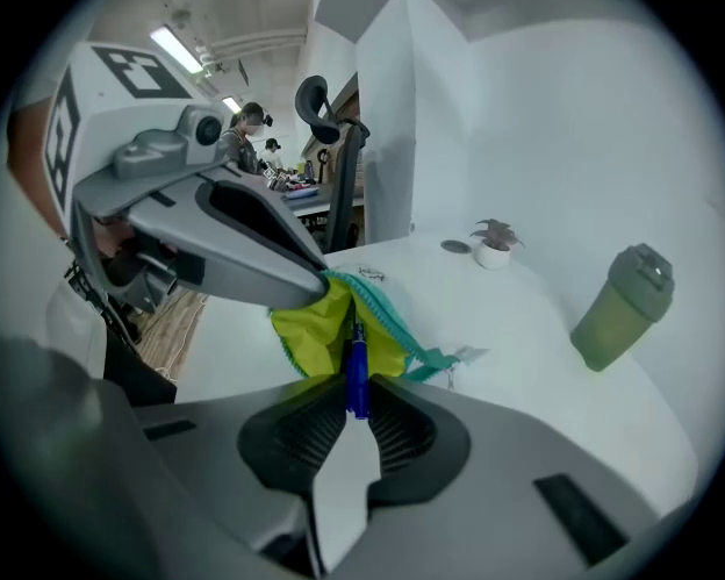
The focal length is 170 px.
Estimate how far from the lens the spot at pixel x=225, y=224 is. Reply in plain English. The spot at pixel x=225, y=224 is at a depth of 0.069 m.
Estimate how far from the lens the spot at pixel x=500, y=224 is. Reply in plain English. The spot at pixel x=500, y=224 is at a depth of 0.233 m.
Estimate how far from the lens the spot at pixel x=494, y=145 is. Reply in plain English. The spot at pixel x=494, y=145 is at a depth of 0.306 m.
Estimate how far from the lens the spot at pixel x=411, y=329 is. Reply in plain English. The spot at pixel x=411, y=329 is at a depth of 0.197 m.
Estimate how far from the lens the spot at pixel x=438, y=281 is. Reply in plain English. The spot at pixel x=438, y=281 is at a depth of 0.264 m.
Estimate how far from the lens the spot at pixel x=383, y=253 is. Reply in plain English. The spot at pixel x=383, y=253 is at a depth of 0.342 m.
